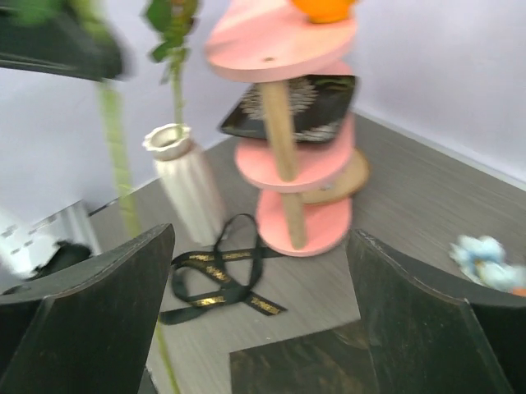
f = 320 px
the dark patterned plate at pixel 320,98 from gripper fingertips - 45 centimeters
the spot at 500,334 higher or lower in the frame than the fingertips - lower
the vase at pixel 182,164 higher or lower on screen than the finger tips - higher
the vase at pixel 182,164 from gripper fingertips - 37 centimeters
